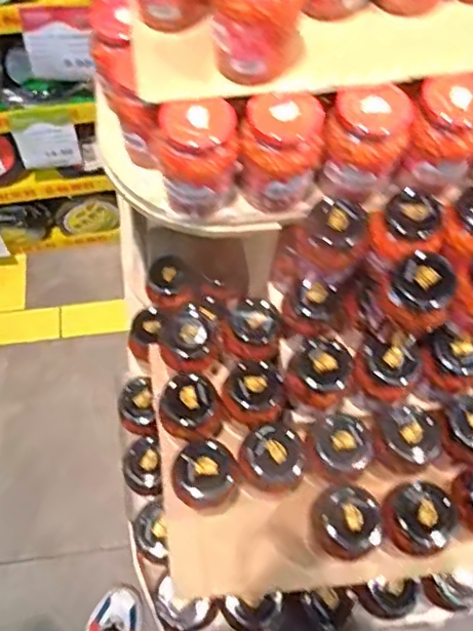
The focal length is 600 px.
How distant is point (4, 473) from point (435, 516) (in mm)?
1217

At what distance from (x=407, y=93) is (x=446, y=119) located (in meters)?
0.04

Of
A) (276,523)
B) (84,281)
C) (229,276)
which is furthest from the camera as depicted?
(84,281)

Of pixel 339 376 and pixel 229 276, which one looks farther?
pixel 229 276

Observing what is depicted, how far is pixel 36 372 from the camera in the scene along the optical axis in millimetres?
1619

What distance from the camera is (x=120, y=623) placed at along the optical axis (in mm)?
1343

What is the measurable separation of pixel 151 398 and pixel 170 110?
370 mm

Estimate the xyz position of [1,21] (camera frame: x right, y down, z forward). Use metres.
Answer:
(-0.436, -0.546, 1.038)

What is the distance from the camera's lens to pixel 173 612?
2.234ft

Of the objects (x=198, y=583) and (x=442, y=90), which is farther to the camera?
(x=198, y=583)

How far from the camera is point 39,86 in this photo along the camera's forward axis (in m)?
1.28

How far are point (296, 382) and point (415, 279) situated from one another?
17.2 cm

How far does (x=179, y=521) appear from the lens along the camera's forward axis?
704 mm

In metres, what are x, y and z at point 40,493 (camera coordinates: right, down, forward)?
(-0.479, 0.428, 1.492)

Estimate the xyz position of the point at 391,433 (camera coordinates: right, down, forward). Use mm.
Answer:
(164, 124, 678)

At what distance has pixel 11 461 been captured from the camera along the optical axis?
1553 millimetres

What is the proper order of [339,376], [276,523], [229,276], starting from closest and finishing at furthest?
[339,376], [276,523], [229,276]

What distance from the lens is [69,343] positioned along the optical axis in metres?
1.66

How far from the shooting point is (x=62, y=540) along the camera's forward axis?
146.8cm

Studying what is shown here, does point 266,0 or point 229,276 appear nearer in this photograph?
point 266,0

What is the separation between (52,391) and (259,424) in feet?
3.54

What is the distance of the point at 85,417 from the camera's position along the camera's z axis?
1.61 meters

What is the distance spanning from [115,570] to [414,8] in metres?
1.30
